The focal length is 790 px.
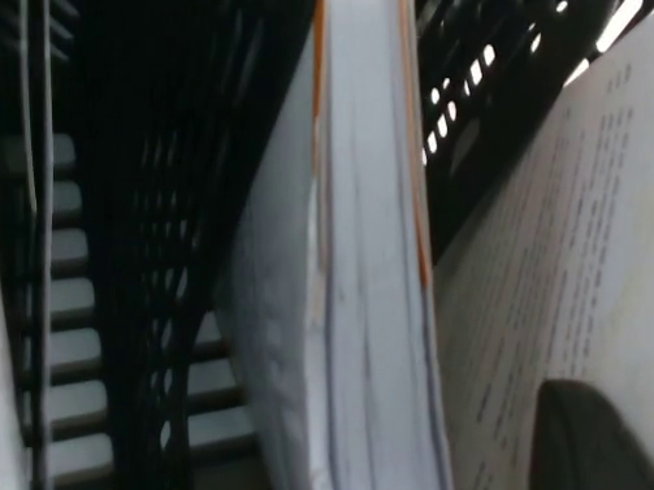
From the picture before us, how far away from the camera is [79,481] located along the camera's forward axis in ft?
1.152

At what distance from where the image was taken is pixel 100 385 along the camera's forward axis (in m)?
0.365

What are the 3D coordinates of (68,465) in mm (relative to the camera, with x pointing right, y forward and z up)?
(-114, 352, -98)

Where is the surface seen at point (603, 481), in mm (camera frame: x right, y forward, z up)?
(29, 83, -25)

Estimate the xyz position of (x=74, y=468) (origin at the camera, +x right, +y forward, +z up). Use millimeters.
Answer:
(-111, 352, -99)

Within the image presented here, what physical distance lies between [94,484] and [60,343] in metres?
0.065

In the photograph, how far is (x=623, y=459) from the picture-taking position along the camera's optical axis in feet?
0.284

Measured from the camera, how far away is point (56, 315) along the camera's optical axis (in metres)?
0.371

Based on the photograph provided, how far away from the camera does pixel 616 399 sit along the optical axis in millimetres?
103

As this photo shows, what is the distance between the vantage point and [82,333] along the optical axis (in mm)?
371

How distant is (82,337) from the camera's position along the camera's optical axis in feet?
1.215

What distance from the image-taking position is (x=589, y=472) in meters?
0.085

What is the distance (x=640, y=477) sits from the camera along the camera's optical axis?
8.3 centimetres
